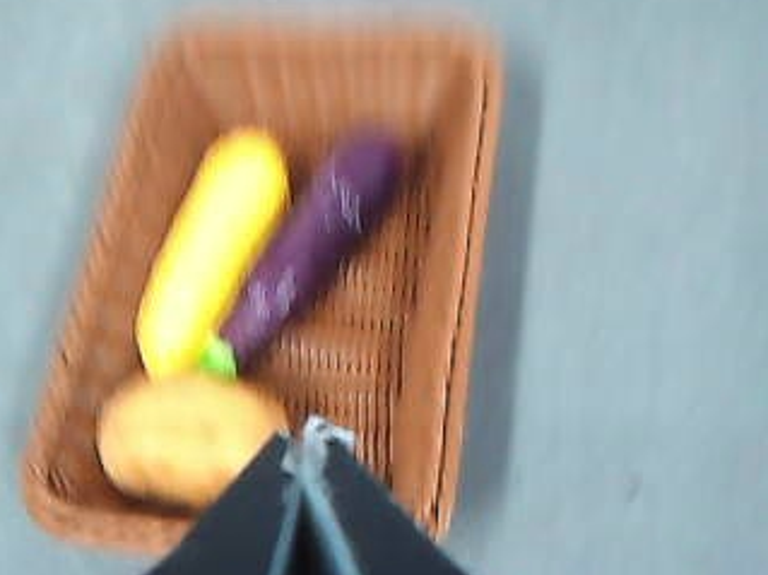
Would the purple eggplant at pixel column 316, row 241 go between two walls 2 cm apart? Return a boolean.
false

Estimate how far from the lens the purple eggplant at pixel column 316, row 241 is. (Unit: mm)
534 mm

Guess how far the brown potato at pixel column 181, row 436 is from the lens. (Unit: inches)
18.6 in

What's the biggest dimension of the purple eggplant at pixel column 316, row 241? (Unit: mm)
142 mm

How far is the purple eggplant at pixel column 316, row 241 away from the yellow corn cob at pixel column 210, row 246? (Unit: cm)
5.3 cm

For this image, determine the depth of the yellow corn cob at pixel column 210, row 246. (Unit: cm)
53.9 cm

